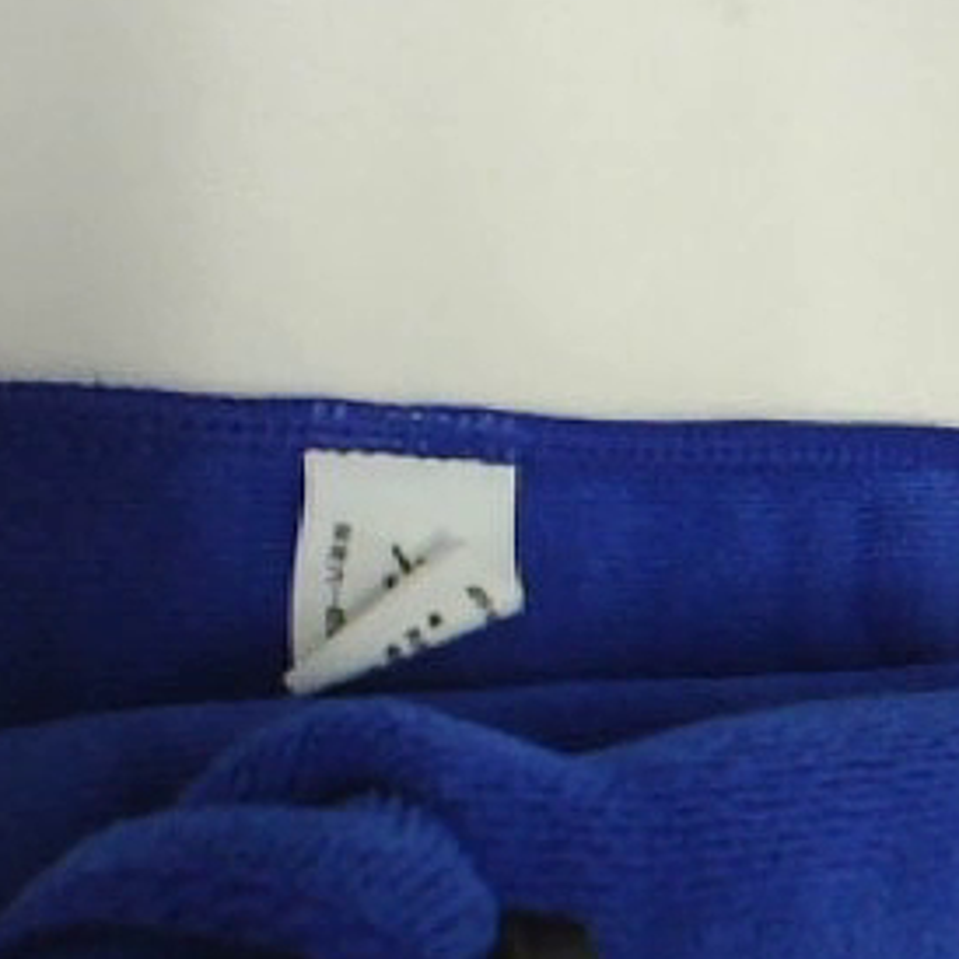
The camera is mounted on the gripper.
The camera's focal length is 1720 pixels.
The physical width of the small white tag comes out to 0.025 meters.
